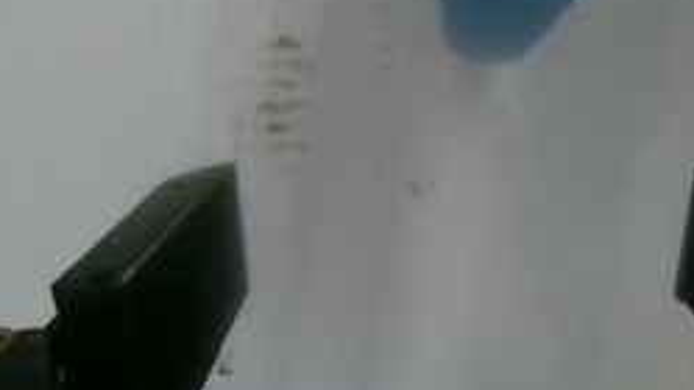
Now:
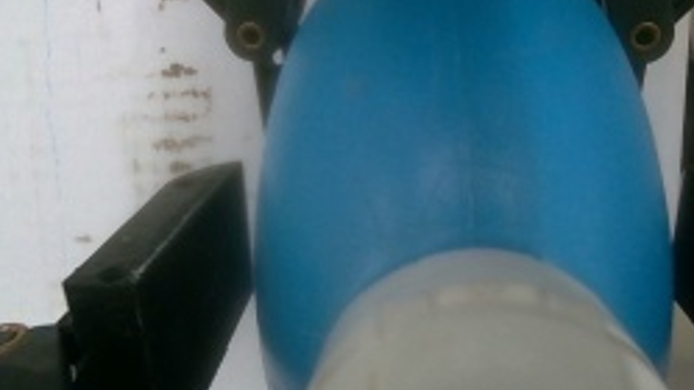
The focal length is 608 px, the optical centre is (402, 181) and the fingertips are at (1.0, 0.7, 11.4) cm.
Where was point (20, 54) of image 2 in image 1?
[152, 20]
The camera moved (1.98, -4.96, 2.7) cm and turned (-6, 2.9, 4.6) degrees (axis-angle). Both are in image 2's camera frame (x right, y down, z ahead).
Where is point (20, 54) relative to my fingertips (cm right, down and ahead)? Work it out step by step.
Same point in image 1: (152, 20)
Lens distortion: small
Without the rotation = (152, 20) rotated by (6, -2.9, -4.6) degrees = (91, -32)
Shift in y = -32 − 54 = -86 px
Pixels from centre = -32 − 181 = -213 px
Depth = (focal length × move down − pixels from centre × move ahead) ÷ shift = (608 × (-4.96) − (-213) × 2.7) ÷ (-86) = (-3015.68 − (-575.1)) ÷ (-86) = -2440.58 ÷ (-86) = 28.4 cm
Right of the camera ≈ -18.0 cm
Down from the camera ≈ -6.0 cm
Offset = (right, down, depth) − fingertips = (-18.0, -6.0, 28.4) − (1.0, 0.7, 11.4) = (-19.0, -6.7, 17.0) cm
Between the fingers? no
